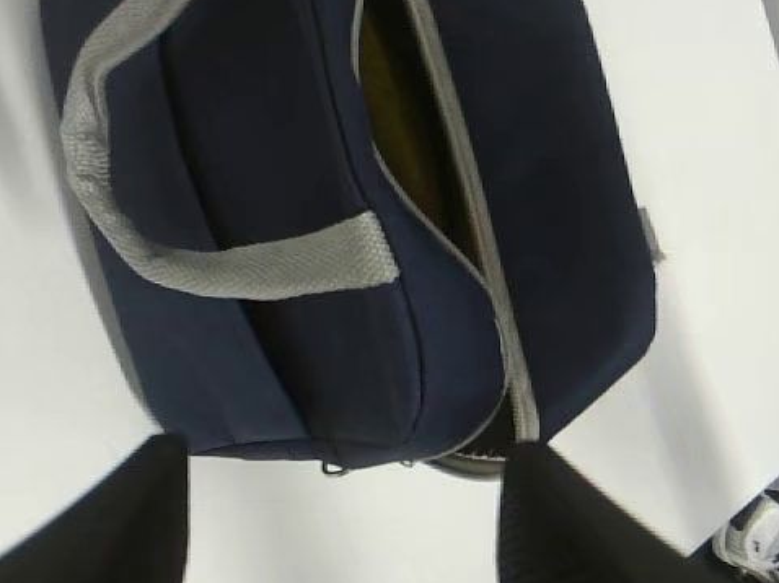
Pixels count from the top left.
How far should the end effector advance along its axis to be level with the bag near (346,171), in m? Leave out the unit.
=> 0.125
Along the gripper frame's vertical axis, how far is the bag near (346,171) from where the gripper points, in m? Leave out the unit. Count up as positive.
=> 0.026
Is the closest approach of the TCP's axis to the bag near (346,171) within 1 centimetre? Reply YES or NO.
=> NO.
